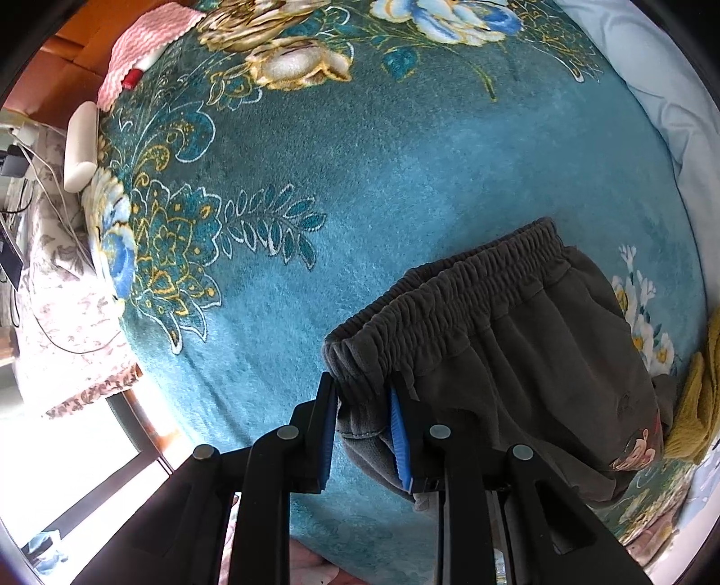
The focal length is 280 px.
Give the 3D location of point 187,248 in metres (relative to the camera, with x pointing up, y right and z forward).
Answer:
(0.056, -0.161, 0.219)

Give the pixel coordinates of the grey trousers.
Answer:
(518, 356)

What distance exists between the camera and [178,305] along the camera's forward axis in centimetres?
22.7

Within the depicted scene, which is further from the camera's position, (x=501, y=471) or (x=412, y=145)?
(x=412, y=145)

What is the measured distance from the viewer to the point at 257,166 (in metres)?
0.205

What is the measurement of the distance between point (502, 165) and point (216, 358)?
30.6cm

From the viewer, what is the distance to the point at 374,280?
0.210 meters

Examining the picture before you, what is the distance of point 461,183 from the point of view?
0.641 feet

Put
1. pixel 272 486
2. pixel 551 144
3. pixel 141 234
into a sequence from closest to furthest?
pixel 272 486
pixel 551 144
pixel 141 234

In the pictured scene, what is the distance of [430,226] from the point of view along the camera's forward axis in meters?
0.202

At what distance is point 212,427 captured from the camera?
0.239 metres

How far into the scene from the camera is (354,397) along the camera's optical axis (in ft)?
0.397

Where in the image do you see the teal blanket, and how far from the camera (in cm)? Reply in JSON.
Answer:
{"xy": [315, 180], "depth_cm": 20.4}

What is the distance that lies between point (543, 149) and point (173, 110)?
39.5 cm

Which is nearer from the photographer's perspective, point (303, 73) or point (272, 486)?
point (272, 486)

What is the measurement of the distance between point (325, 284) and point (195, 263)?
12.6 centimetres

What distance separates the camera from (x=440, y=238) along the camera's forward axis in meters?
0.202

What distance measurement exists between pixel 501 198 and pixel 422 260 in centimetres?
8.7

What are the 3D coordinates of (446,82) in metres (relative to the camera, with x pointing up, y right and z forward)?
(0.207, 0.079, 0.182)
